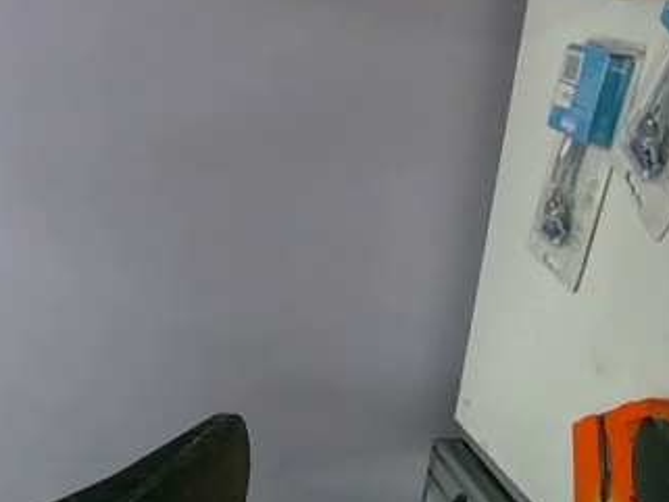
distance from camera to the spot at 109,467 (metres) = 0.87
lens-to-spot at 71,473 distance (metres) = 0.87
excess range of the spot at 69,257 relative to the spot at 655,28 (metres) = 0.26
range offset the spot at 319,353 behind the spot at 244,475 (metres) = 0.75
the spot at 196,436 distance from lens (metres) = 0.13
